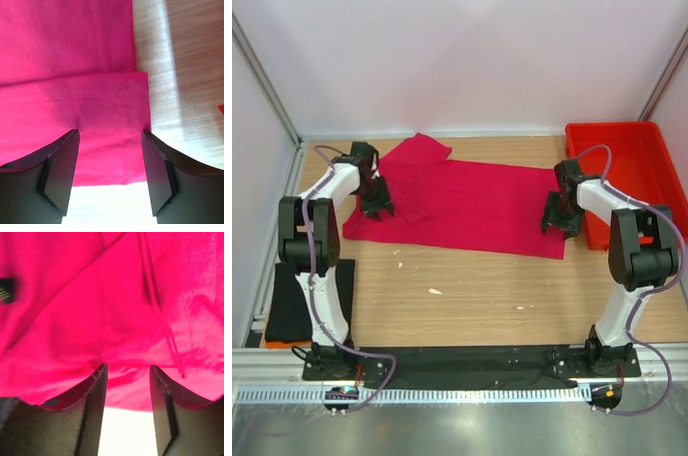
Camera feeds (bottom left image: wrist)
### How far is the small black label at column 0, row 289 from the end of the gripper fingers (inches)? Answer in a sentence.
The straight-line distance between the gripper tips and the small black label at column 0, row 289 is 4.0 inches.

